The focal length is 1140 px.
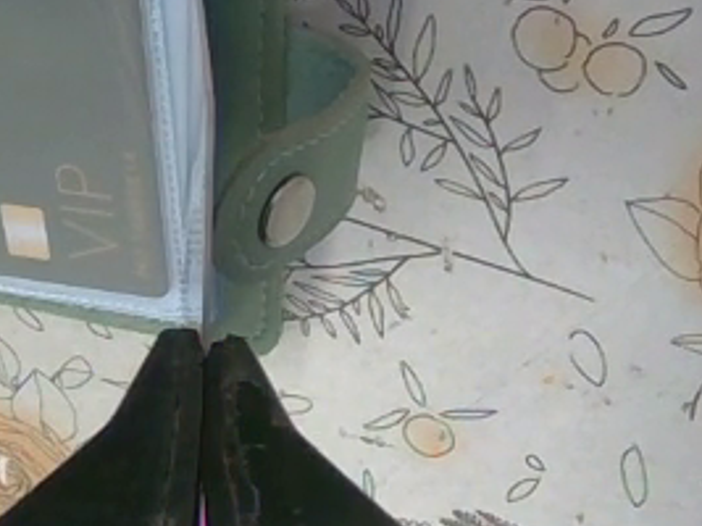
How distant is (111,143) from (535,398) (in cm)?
8.2

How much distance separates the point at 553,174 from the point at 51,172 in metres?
0.081

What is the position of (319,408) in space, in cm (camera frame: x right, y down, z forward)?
(-0.6, 2.7, 21.0)

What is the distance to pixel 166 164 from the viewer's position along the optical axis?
17.9 centimetres

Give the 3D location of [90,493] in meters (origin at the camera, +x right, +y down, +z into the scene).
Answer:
(-0.021, 0.018, 0.090)

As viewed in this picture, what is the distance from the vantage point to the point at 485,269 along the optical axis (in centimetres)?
18.6

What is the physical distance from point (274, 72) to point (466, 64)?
29 mm

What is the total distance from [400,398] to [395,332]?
0.014 metres

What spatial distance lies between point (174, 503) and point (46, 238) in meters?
0.115

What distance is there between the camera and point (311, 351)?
8.03 inches

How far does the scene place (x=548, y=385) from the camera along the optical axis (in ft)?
0.639

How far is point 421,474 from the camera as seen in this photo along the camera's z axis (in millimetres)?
212

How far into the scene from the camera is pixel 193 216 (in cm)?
18.1

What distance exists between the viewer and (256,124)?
0.575 ft

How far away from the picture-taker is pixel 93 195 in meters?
0.186

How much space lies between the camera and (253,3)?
0.167m

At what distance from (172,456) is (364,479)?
0.121 metres

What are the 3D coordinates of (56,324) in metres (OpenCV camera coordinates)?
(-0.058, 0.012, 0.218)
